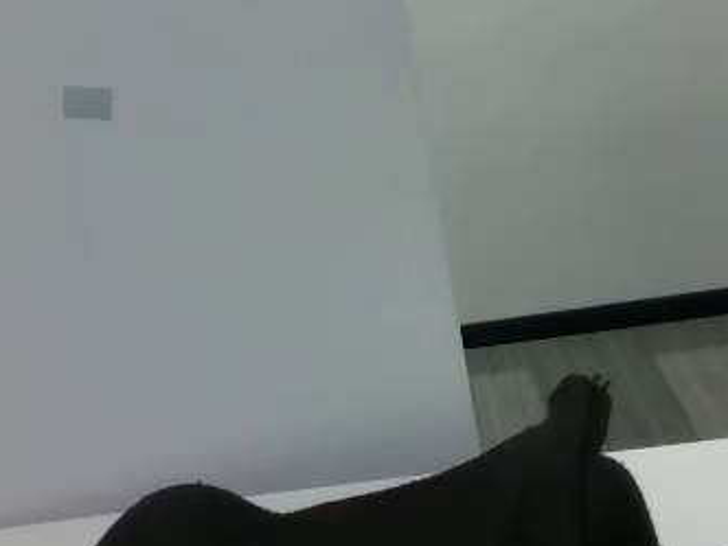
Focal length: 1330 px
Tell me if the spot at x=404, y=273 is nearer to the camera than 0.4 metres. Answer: no
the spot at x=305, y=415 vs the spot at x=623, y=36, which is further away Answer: the spot at x=623, y=36
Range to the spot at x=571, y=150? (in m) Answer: roughly 2.80 metres
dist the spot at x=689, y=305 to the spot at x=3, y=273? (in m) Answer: roughly 2.40 metres
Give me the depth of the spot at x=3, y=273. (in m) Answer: roughly 0.84 metres
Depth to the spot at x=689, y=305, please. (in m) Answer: roughly 3.05 metres
